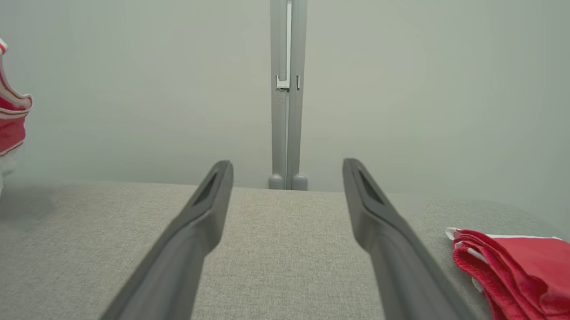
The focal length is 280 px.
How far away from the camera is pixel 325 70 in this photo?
0.636 m

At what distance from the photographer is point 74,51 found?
0.642 meters

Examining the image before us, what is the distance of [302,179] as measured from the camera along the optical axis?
756 millimetres

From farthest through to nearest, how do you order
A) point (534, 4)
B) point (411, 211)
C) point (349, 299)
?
point (534, 4) > point (411, 211) > point (349, 299)

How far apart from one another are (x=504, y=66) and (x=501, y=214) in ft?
1.266

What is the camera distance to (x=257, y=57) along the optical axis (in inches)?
24.78

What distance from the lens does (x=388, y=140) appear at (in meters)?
0.696

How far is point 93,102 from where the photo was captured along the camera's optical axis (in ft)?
2.276

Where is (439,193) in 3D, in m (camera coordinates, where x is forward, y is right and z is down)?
(0.748, 0.406, 0.088)

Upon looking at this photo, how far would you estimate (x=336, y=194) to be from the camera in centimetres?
46.0

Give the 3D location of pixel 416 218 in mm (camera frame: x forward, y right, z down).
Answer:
(388, 179, 79)

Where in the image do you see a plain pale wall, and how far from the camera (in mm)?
(86, 56), 645 mm

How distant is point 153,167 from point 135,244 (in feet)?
1.621

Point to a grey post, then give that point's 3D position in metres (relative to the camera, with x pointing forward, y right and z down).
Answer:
(298, 56), at (0.626, 0.032, -0.236)

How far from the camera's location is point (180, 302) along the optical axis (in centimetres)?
6.4

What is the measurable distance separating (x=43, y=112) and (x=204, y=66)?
479mm

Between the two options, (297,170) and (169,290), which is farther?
(297,170)

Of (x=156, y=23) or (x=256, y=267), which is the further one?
(x=156, y=23)

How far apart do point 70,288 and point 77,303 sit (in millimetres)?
22
